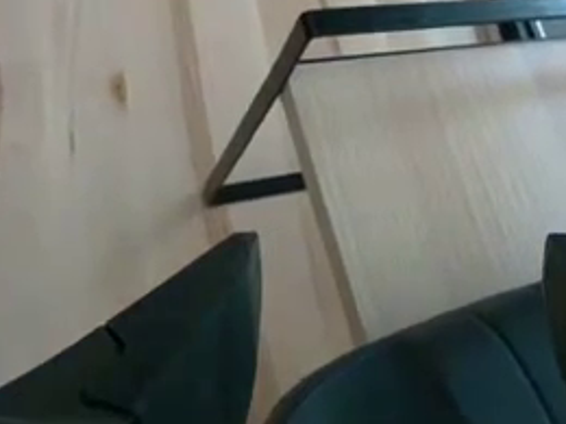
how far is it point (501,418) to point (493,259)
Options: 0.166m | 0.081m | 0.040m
0.081m
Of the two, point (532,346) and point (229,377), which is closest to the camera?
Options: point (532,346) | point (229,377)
point (229,377)
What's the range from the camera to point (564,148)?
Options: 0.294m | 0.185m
0.294m
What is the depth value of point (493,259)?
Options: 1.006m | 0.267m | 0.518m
0.267m
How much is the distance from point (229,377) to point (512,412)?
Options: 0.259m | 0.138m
0.138m
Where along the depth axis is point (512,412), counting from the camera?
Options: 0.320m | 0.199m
0.199m
